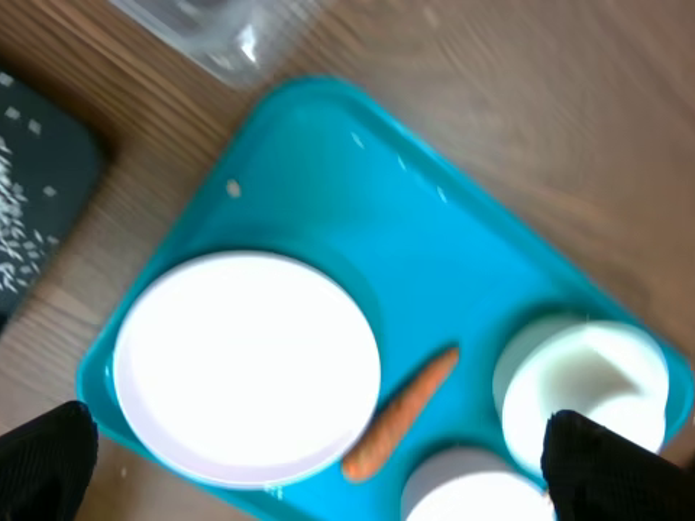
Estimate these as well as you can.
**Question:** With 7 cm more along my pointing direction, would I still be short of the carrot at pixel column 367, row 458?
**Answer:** yes

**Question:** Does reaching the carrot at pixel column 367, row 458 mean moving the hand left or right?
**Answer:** right

